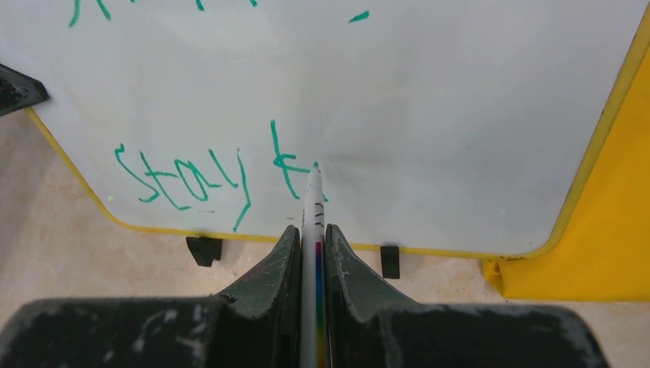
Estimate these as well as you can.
Prompt: Which of the spot at x=242, y=186 and the spot at x=45, y=284 is the camera farther from?
Response: spot at x=45, y=284

Prompt: Which of the spot at x=386, y=303 and the spot at x=620, y=27 is the camera farther from?
Response: spot at x=620, y=27

Prompt: Which of the spot at x=516, y=9 and the spot at x=273, y=48 is the camera farther from?
Response: spot at x=273, y=48

Prompt: Check: the spot at x=432, y=300 nearer than 10 cm to camera? Return a boolean.
Response: False

Prompt: If I drew a straight line from the spot at x=242, y=186 to the spot at x=273, y=48, how long would it be? Report lengths in centimetres.
Response: 10.7

